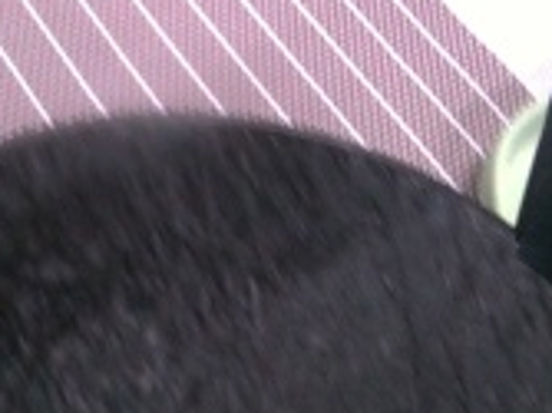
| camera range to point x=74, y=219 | 14 centimeters |
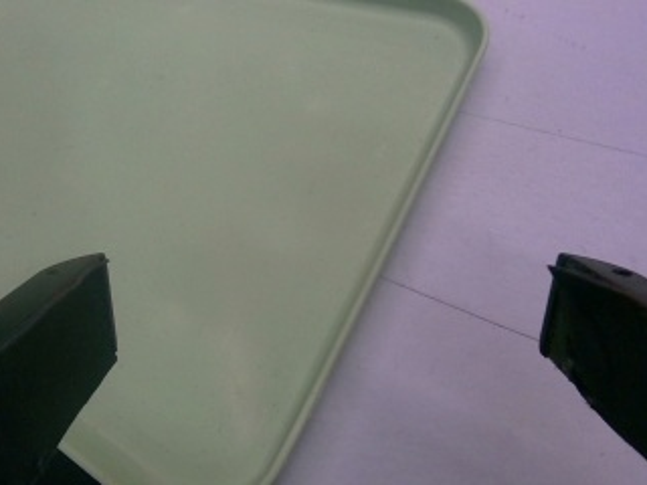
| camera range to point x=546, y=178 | 20 centimeters |
